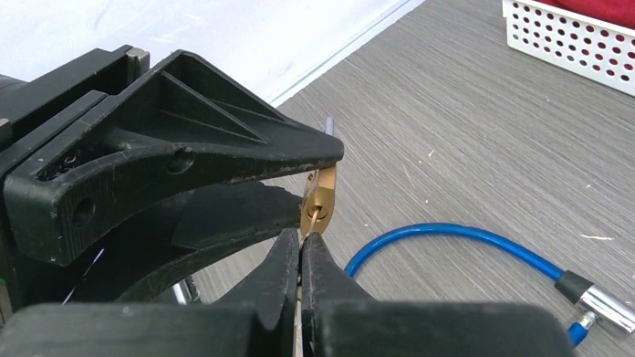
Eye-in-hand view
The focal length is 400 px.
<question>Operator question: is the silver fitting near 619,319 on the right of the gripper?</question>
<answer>Yes.</answer>
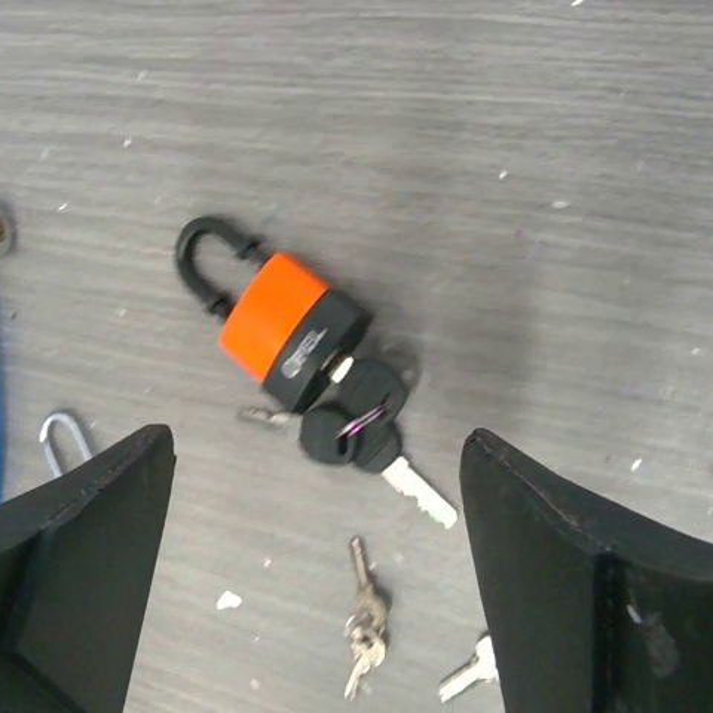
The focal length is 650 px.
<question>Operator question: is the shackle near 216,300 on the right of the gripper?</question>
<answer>No.</answer>
